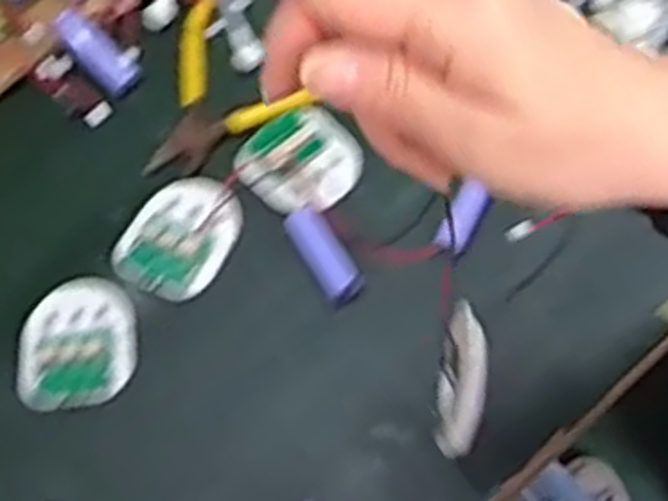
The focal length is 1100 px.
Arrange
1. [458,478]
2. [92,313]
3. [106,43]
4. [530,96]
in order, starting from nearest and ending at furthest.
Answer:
1. [530,96]
2. [458,478]
3. [92,313]
4. [106,43]

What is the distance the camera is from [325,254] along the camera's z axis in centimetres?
52.8

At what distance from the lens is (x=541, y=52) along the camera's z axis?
29.9cm

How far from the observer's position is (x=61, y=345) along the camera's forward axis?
520 mm

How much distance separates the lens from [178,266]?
532mm

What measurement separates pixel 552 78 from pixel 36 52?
366 mm

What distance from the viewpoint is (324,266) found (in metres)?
0.525

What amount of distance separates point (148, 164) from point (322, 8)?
0.289 m

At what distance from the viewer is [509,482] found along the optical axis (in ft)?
1.548

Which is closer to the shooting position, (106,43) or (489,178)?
(489,178)

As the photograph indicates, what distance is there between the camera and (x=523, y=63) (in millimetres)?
296

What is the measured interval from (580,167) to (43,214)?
1.120ft

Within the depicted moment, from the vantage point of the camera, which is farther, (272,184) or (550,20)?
(272,184)

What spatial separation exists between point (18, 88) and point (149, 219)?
0.393ft

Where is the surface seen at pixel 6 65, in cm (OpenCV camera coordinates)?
(-17.2, -9.7, 59.2)

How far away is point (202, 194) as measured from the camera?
0.554 meters

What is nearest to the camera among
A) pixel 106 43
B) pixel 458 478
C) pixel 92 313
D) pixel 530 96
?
pixel 530 96

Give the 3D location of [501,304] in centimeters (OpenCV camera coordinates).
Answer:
(7.7, 2.5, 50.0)

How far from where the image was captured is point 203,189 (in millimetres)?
556

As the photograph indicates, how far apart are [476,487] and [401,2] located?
24.7 centimetres

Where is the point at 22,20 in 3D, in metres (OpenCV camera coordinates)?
(-0.168, -0.124, 0.608)

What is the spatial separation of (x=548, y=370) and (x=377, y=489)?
94 mm

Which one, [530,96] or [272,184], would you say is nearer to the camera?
[530,96]
